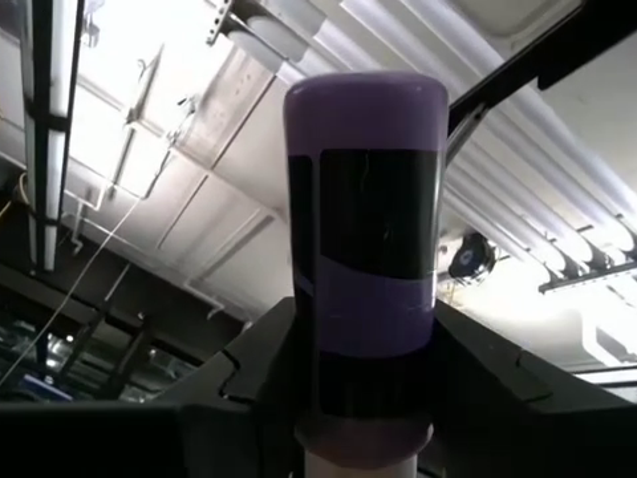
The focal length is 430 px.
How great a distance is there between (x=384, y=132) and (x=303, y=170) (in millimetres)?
17

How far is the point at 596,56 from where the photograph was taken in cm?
52.9

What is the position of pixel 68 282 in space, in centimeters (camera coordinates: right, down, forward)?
(-277.1, 47.8, 474.8)

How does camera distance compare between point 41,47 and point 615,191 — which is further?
point 615,191

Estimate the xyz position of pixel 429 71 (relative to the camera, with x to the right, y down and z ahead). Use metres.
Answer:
(0.411, -0.622, 1.587)

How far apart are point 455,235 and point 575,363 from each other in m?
1.550

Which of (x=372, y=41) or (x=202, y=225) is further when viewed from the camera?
(x=202, y=225)

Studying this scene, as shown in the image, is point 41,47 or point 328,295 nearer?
point 328,295

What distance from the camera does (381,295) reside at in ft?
0.265

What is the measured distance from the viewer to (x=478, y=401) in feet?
0.228

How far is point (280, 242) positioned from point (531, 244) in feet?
6.799

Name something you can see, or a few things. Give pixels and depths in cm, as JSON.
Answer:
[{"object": "purple paint bottle", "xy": [365, 239], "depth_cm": 7.9}]

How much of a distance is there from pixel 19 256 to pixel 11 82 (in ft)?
6.386

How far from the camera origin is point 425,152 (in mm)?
78

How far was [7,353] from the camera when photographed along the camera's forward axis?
13.543ft

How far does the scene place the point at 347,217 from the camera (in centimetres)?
7.9

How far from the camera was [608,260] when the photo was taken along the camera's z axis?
83.24 inches

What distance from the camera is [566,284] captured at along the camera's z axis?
87.22 inches
